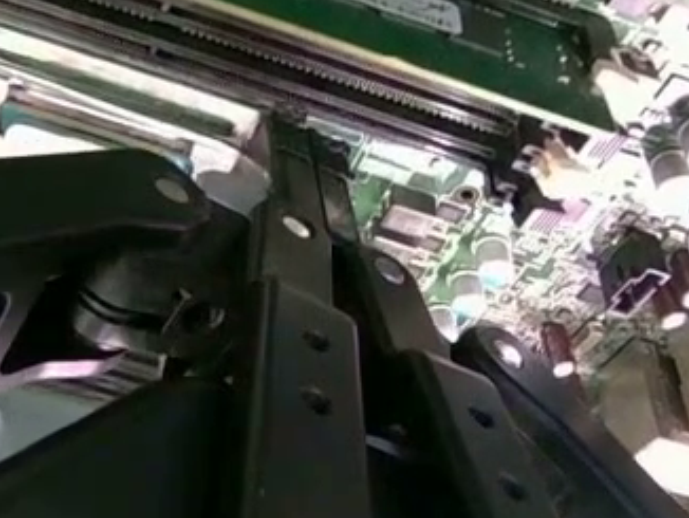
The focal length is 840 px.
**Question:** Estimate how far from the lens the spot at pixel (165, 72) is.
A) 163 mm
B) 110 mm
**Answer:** A

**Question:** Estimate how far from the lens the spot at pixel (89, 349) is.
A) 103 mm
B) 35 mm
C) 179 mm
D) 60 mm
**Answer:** A

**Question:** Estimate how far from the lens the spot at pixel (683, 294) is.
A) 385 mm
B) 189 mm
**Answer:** B

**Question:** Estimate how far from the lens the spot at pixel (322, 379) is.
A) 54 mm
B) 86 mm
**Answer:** B

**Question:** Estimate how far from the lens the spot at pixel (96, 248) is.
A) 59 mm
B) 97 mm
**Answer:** B

